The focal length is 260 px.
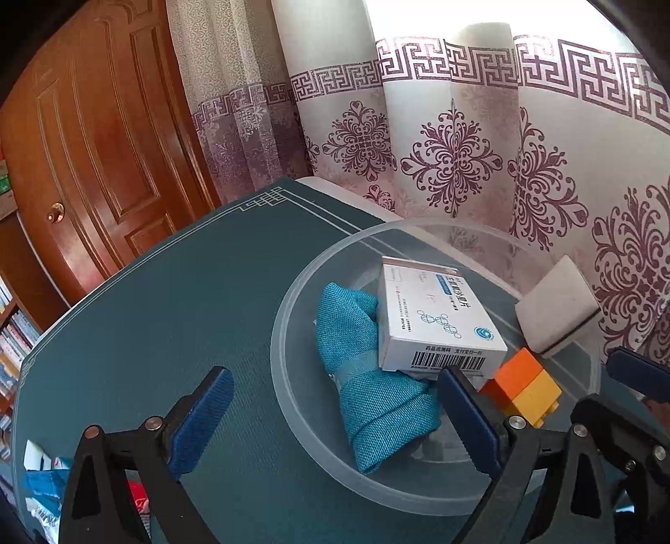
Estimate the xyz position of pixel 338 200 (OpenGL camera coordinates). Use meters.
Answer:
(0.002, 0.133, -0.352)

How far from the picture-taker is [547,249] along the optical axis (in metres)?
0.174

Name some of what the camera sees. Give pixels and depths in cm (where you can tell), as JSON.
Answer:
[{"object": "clear round plastic bowl", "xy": [289, 318]}, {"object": "white medicine box", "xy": [436, 322], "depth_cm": 11.9}, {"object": "wooden door", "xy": [92, 146]}, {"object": "rolled teal cloth", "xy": [369, 385], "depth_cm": 11.8}, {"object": "orange-and-yellow toy brick", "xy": [528, 385], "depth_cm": 10.3}]

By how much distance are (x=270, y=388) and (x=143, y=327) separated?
0.190m

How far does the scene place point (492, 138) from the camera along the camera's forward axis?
0.710ft

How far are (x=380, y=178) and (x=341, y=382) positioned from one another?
393mm

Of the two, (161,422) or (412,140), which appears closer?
(161,422)

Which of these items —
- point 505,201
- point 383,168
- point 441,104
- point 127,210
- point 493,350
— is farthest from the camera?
point 127,210

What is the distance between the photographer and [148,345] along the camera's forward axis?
0.213m

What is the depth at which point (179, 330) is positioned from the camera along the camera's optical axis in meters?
0.222

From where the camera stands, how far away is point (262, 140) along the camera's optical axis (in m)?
0.409

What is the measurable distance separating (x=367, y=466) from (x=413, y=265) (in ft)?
0.417

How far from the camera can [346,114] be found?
34.0 centimetres

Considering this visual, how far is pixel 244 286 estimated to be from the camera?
252 mm

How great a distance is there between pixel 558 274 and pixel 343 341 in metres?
0.152

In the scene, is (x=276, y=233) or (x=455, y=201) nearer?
(x=455, y=201)

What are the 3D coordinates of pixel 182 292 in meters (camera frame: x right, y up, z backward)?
(-0.181, 0.002, -0.264)

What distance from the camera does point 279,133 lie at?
46.3 cm
